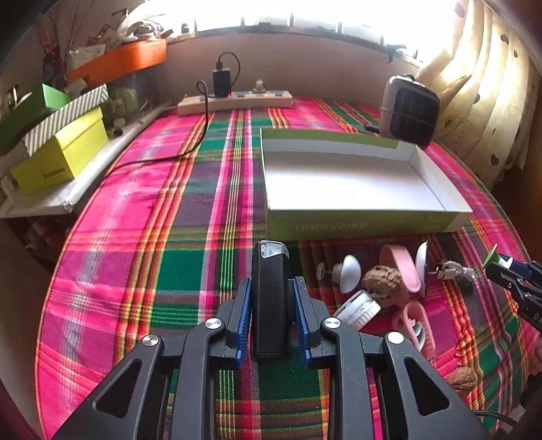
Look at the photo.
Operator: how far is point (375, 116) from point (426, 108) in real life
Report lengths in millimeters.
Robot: I get 214 mm.
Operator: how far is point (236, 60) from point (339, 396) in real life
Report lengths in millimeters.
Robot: I get 668 mm.
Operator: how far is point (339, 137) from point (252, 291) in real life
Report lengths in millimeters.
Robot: I get 229 mm.
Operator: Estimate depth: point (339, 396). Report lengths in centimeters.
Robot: That's 4.2 cm.
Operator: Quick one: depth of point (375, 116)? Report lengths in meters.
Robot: That's 0.442 m.
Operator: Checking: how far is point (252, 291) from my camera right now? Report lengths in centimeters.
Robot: Approximately 10.8 cm.
